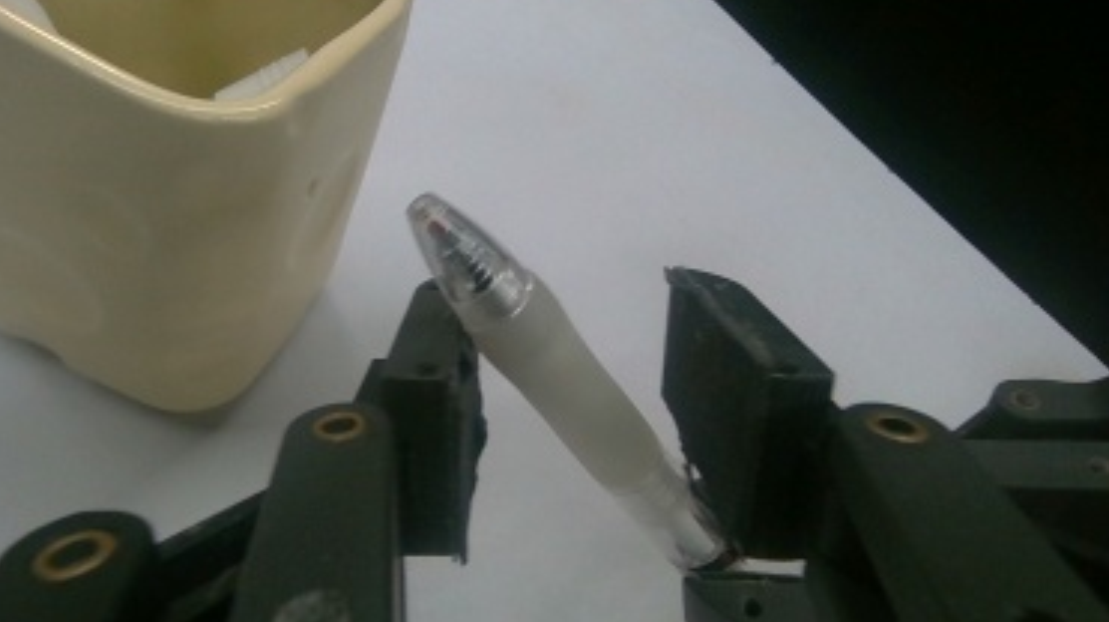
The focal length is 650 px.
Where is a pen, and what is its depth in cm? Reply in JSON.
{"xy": [509, 312], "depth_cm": 8.5}
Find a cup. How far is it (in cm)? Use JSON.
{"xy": [133, 201], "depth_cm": 11.3}
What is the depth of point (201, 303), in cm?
13.7
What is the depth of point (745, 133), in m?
0.42
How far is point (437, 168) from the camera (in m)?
0.28
